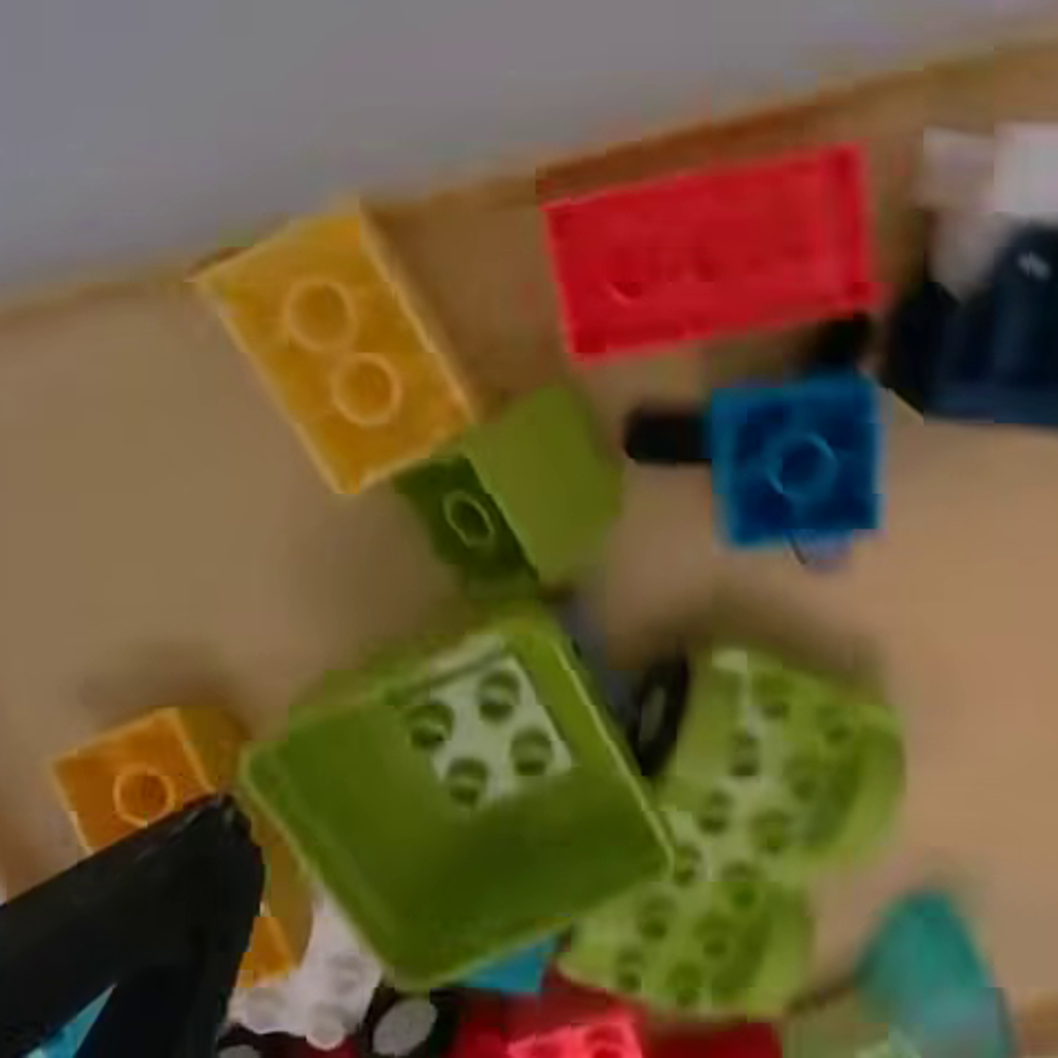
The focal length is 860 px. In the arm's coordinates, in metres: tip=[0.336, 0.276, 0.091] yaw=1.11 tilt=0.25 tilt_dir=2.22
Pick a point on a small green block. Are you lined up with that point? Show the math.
Small green block: pixel (543, 486)
Going straight down, the gripper lands at: (608, 572)
Gap right in the picture ≈ -0.014 m
Gap up in the picture ≈ 0.024 m
Picture right, in the arm's axes = (cos(yaw), sin(yaw)) = (cos(1.11), sin(1.11)) = (0.445, 0.896)
Picture up, in the arm's axes = (-sin(yaw), cos(yaw)) = (-0.896, 0.445)
Move = gap right × picture right + gap up × picture up = -0.014 × (0.445, 0.896) + 0.024 × (-0.896, 0.445) = (-0.028, -0.002) m
New position = tip + move = (0.336, 0.276) + (-0.028, -0.002) = (0.308, 0.274) m
Distance to move = √((-0.028)² + (-0.002)²) = 0.028 m
Lined up (within 0.02 m)? 0.028 ≥ 0.02, so no
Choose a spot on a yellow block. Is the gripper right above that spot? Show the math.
Yellow block: pixel (338, 349)
Going straight down, the gripper lands at: (608, 572)
Gap right in the picture ≈ -0.053 m
Gap up in the picture ≈ 0.052 m
Picture right, in the arm's axes = (cos(yaw), sin(yaw)) = (cos(1.11), sin(1.11)) = (0.445, 0.896)
Picture up, in the arm's axes = (-sin(yaw), cos(yaw)) = (-0.896, 0.445)
Move = gap right × picture right + gap up × picture up = -0.053 × (0.445, 0.896) + 0.052 × (-0.896, 0.445) = (-0.070, -0.024) m
New position = tip + move = (0.336, 0.276) + (-0.070, -0.024) = (0.266, 0.252) m
Distance to move = √((-0.070)² + (-0.024)²) = 0.074 m
Lined up (within 0.02 m)? 0.074 ≥ 0.02, so no
